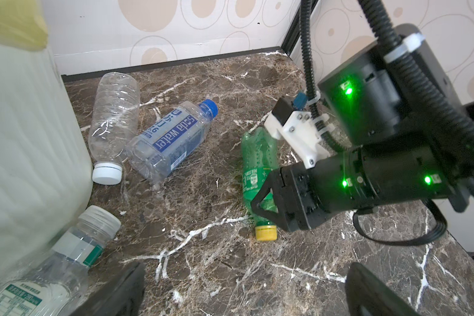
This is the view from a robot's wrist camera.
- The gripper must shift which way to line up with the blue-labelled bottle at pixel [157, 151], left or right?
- To grasp the blue-labelled bottle at pixel [157, 151], the jaws have to slide left.
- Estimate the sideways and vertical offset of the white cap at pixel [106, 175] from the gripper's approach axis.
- To center the white cap at pixel [106, 175] on the tool axis, the gripper moves 0.173 meters left and 0.046 meters down.
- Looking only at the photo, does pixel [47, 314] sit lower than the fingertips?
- Yes.
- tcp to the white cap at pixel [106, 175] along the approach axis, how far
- The approach-axis offset between the TCP and the white cap at pixel [106, 175] is 0.163 meters.
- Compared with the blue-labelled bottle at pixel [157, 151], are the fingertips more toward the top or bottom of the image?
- The fingertips are closer to the bottom edge than the blue-labelled bottle at pixel [157, 151].
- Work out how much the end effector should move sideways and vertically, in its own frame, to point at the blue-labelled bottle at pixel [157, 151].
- To line the gripper up with the blue-labelled bottle at pixel [157, 151] in its own frame, it should move 0.111 meters left and 0.024 meters down.
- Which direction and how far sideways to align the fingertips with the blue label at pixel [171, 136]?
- The arm's lateral step to align the jaws with the blue label at pixel [171, 136] is 0.099 meters left.
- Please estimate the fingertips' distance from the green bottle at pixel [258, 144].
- The distance from the fingertips to the green bottle at pixel [258, 144] is 0.249 meters.
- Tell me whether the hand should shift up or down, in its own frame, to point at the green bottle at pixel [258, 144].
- To aim directly at the green bottle at pixel [258, 144], the end effector must shift, in its own frame, down.
